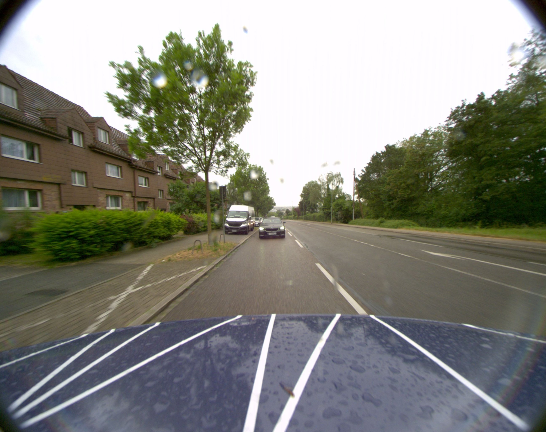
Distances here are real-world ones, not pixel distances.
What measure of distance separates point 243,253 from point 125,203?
15511mm

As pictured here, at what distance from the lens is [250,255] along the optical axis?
8.23m

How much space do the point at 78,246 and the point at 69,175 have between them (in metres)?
10.5

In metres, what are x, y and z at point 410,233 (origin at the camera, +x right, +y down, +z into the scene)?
(11.65, 1.32, 16.38)

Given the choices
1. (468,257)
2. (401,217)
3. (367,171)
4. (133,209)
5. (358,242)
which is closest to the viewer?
(468,257)

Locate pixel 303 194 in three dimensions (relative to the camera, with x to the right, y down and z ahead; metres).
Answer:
(11.39, -9.16, 75.33)

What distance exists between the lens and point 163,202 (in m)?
23.6

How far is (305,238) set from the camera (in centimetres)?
1364

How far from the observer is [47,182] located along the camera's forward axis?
37.6 ft

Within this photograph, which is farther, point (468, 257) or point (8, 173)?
point (8, 173)

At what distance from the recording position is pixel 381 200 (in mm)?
34829

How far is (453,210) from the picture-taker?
23.1m

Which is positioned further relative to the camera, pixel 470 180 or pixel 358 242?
pixel 470 180

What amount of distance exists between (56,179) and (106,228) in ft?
31.7

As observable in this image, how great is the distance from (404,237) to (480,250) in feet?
17.5

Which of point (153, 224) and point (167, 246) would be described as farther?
point (167, 246)

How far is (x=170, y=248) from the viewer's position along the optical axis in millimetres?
9626

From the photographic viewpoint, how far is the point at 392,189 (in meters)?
29.0

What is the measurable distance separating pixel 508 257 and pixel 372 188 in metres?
31.7

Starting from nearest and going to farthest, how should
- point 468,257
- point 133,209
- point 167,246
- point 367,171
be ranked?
1. point 468,257
2. point 167,246
3. point 133,209
4. point 367,171

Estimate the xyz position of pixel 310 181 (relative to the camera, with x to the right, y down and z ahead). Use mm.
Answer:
(13786, -13779, 73172)

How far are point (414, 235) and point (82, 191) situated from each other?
24916 millimetres

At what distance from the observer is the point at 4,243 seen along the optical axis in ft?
20.0
